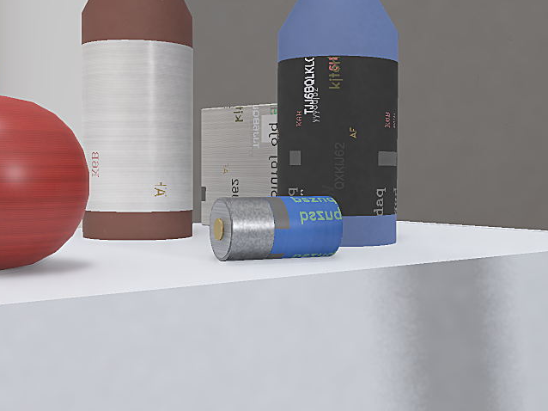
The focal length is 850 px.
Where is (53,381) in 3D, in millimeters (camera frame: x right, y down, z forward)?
(-63, 50, 243)

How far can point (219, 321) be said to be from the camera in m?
0.278

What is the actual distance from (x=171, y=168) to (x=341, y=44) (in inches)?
4.47

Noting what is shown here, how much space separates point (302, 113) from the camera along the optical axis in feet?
1.365

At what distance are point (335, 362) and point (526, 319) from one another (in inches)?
4.68

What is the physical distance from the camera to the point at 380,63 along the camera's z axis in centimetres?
41.5

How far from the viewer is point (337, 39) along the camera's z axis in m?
0.408

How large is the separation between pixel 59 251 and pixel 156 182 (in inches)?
3.11

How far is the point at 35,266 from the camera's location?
326 millimetres

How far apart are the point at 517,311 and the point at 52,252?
8.07 inches

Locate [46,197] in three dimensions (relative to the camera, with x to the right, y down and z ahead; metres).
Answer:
(-0.078, -0.003, 0.292)

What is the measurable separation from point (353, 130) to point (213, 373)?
17.2 cm

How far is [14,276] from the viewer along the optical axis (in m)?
0.294

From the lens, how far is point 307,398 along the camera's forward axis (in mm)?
303

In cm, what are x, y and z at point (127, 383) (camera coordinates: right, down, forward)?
(-4.4, 5.4, 25.8)

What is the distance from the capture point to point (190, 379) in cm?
27.2

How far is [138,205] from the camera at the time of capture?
445mm
